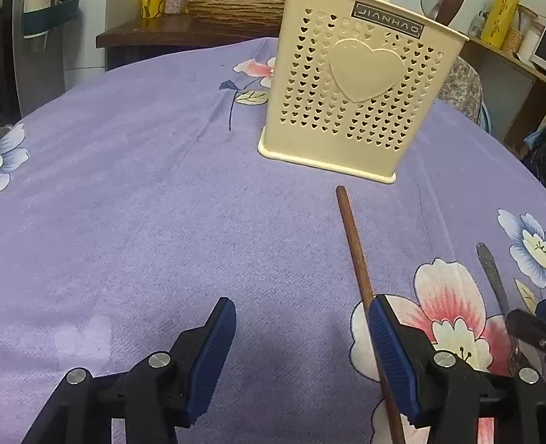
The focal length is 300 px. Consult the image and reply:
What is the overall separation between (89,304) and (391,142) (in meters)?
0.25

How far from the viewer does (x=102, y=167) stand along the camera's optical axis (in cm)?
21.6

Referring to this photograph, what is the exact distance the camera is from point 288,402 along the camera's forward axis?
0.410ft

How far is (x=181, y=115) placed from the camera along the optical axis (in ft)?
0.95

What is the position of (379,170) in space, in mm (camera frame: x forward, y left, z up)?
(260, -97, 48)

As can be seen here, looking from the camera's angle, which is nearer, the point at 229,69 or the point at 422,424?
the point at 422,424

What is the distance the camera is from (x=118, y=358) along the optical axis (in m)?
0.12

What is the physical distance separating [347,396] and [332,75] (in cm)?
20.9

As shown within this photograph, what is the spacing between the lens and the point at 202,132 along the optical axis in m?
0.27

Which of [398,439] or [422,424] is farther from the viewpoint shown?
[398,439]

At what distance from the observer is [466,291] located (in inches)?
7.37

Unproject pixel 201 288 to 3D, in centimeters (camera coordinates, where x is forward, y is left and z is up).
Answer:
(16.2, 4.0, -3.7)

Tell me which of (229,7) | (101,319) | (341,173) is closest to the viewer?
(101,319)

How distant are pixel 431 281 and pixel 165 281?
0.577 ft

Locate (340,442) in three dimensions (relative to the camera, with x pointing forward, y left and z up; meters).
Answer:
(0.112, -0.029, -0.105)

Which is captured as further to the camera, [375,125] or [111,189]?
[375,125]

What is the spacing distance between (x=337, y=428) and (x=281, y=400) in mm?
31

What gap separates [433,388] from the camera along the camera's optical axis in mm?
62

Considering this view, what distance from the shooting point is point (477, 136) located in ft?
1.40

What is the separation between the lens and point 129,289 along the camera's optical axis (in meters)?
0.15

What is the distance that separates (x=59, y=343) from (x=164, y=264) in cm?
8.0

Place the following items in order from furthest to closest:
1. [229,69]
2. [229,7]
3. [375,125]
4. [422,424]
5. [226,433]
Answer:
[229,7] → [229,69] → [375,125] → [226,433] → [422,424]

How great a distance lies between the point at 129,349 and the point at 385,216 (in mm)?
204
